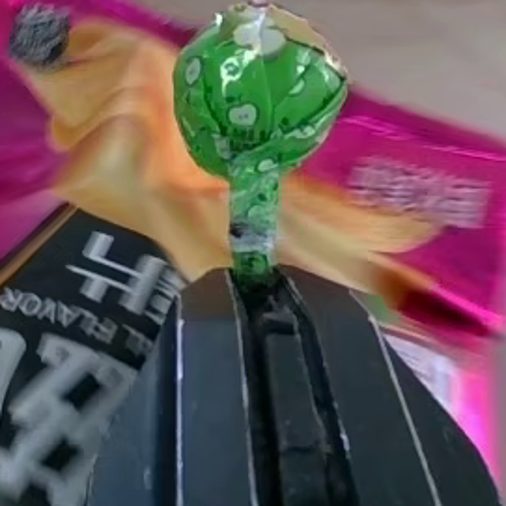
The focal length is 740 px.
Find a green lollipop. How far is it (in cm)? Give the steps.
Position in the image: (260, 94)
Edge pixels: (175, 106), (303, 161)
Apparent span = √((303 − 175)² + (161 − 106)²) = 139 px
Actual span ≈ 1.8 cm
Distance from the camera = focal length × actual span / apparent span = 740 × 1.8 / 139 = 9.6 cm
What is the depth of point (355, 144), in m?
0.138
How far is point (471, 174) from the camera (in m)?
0.135
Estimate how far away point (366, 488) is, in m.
0.057
